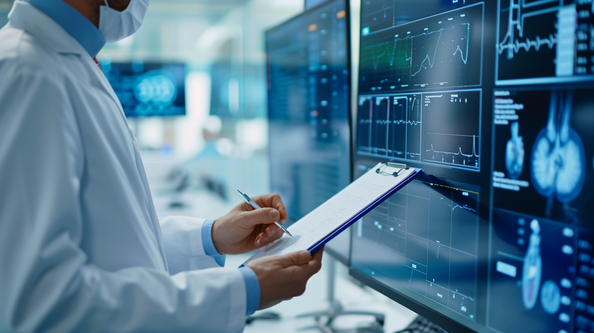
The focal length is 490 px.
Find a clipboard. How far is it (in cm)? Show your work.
Position in the image: (343, 209)
Endpoints: (245, 262), (422, 169)
Size in the image = √((422 − 245)² + (262 − 169)²) = 200 px
Real size ≈ 31.2 cm
Depth = focal length × real size / size in the image = 490 × 31.2 / 200 = 76.4 cm
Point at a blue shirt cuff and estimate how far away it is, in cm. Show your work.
Position in the image: (251, 289)
Endpoints: (248, 267), (253, 313)
Size in the image = √((253 − 248)² + (313 − 267)²) = 46 px
Real size ≈ 6.3 cm
Depth = focal length × real size / size in the image = 490 × 6.3 / 46 = 67.1 cm
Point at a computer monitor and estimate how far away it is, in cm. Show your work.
Position in the image: (148, 87)
Endpoints: (103, 72), (185, 97)
Size in the image = √((185 − 103)² + (97 − 72)²) = 86 px
Real size ≈ 54.1 cm
Depth = focal length × real size / size in the image = 490 × 54.1 / 86 = 308.2 cm
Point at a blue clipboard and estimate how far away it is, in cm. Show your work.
Position in the image: (365, 210)
Endpoints: (309, 252), (421, 169)
Size in the image = √((421 − 309)² + (252 − 169)²) = 139 px
Real size ≈ 20.5 cm
Depth = focal length × real size / size in the image = 490 × 20.5 / 139 = 72.3 cm
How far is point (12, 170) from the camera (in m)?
0.57
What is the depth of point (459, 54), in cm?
71.0
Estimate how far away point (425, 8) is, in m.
0.78
